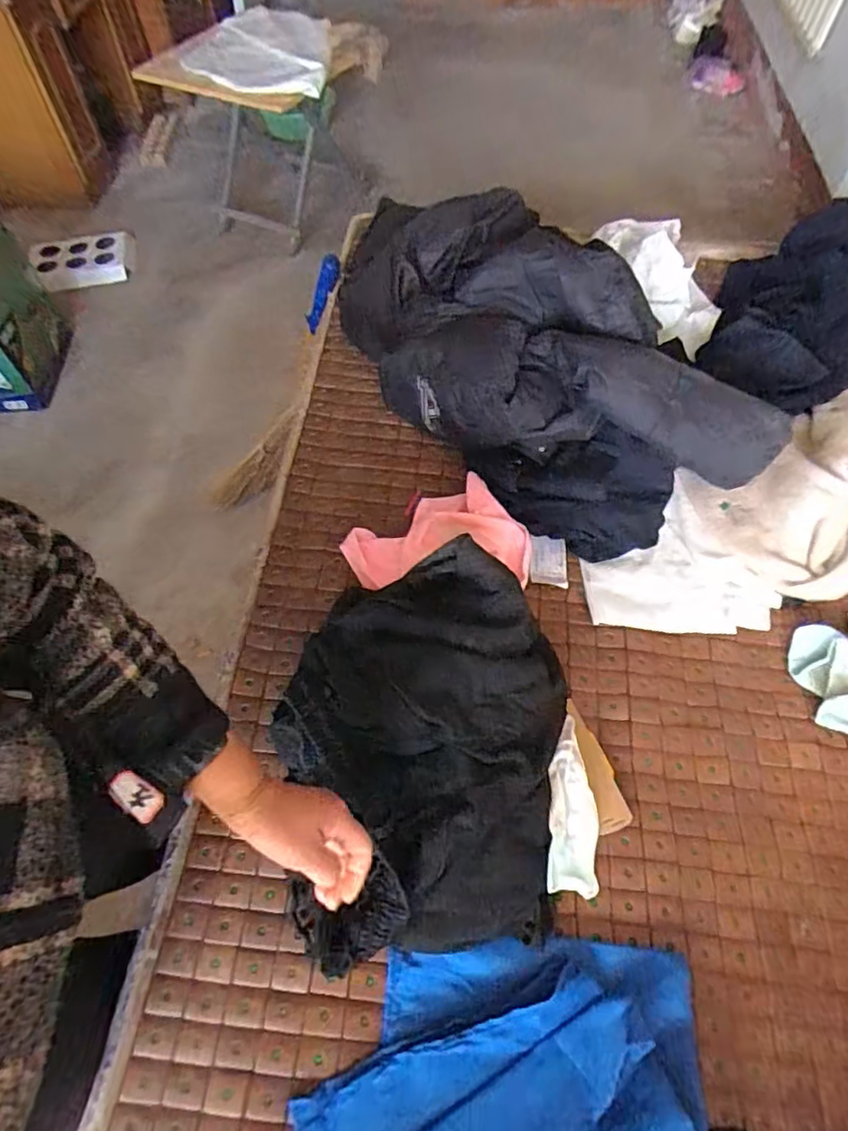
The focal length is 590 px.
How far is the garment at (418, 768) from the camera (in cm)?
62.1
